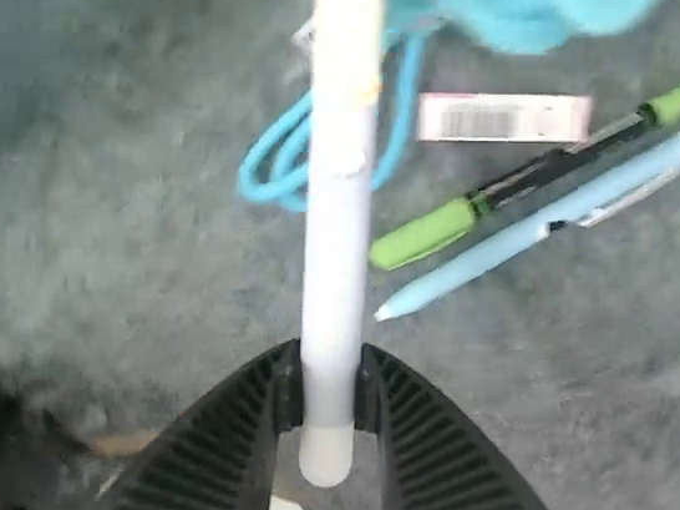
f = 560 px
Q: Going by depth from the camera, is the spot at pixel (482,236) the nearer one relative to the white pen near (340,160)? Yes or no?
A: No
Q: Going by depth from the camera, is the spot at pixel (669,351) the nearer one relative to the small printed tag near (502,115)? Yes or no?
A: No
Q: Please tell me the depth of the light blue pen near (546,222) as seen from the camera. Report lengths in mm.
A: 213 mm
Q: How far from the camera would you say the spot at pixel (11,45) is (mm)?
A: 204 mm
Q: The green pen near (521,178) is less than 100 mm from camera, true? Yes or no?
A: No
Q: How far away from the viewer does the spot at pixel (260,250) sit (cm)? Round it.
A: 22 cm
